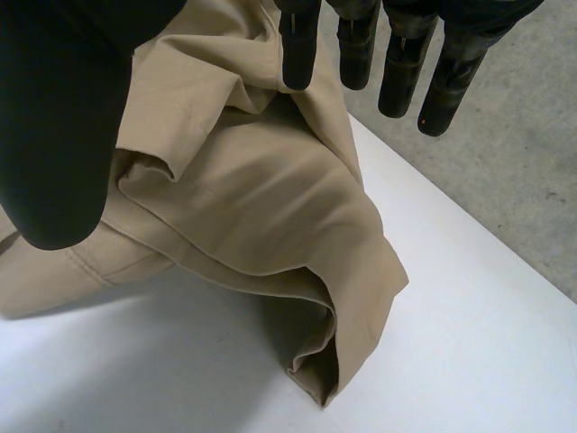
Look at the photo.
### Please report the distance between the lens and the spot at <264, 318>.
32.0 cm

### How far does the spot at <264, 318> sit from the spot at <479, 133>?
50.4 cm

### What's the distance to the spot at <422, 359> from the camera position?
35.6 cm

### distance the spot at <260, 398> and the spot at <32, 271>
18.7 cm

### what depth is the spot at <319, 412> at
28.3 cm

### For this image, determine the depth of the spot at <32, 271>.
23.8 cm

